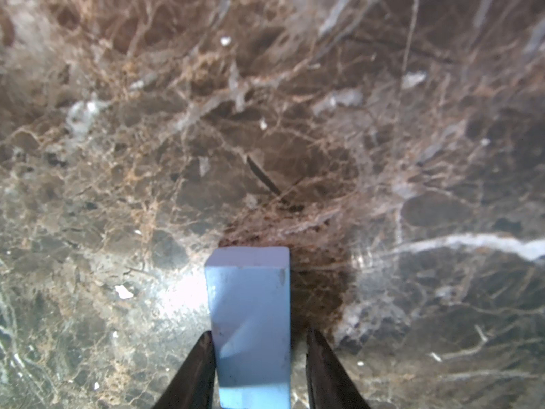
For the point at column 497, row 367 and the point at column 481, row 23, how much farther from the camera is the first? 2.6 cm
Say how far the marble table at pixel column 430, row 176 is from the light blue block at pixel column 248, row 304. 7.1 cm
Estimate the camera's range to the point at column 320, row 372. 7.3 cm
what depth is the marble table at pixel column 430, row 176 at 7.7 cm
The light blue block at pixel column 248, row 304 is how far from the camera? 7.6 cm
What distance is the point at column 70, row 40 from the camera at? 7.3 cm
